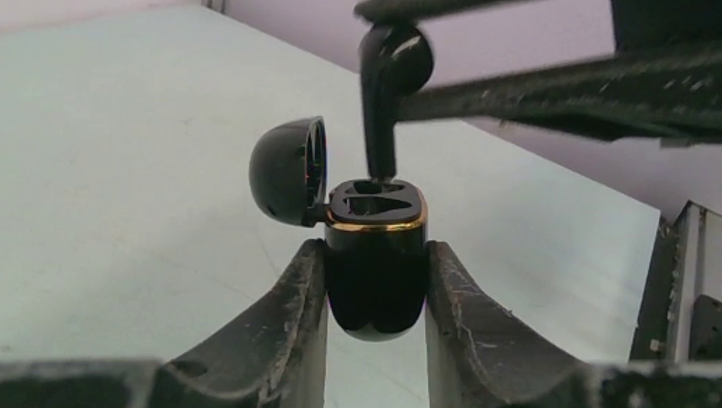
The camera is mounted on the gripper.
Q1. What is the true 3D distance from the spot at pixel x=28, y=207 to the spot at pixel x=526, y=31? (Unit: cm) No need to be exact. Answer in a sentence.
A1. The direct distance between the spot at pixel x=28, y=207 and the spot at pixel x=526, y=31 works out to 57 centimetres.

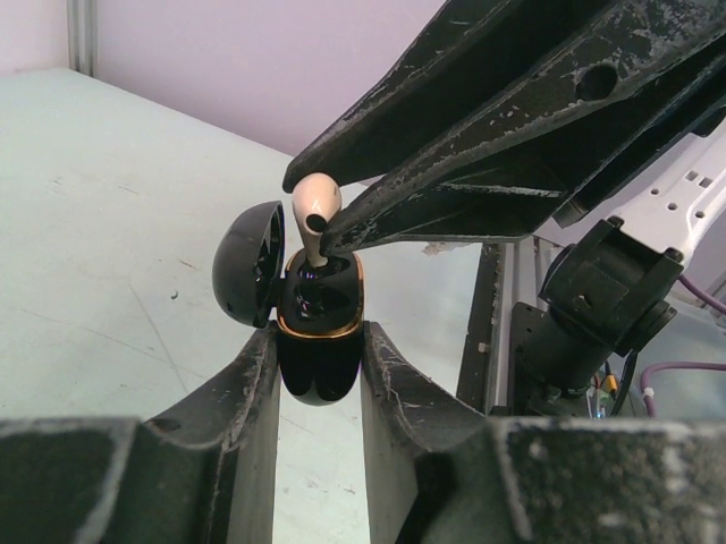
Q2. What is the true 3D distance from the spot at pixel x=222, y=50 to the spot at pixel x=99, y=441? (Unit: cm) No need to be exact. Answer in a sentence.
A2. The direct distance between the spot at pixel x=222, y=50 and the spot at pixel x=99, y=441 works out to 79 centimetres.

